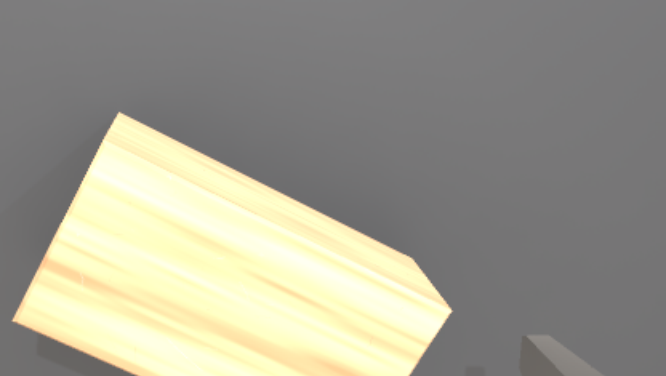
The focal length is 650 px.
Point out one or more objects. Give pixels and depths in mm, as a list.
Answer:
- tray (268, 0): 121 mm
- block (232, 295): 113 mm

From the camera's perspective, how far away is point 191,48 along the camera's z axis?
121 millimetres

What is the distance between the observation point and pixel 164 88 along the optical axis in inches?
4.82

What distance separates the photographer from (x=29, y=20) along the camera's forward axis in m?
0.113

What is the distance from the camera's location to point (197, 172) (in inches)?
4.49

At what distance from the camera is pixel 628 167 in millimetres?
147
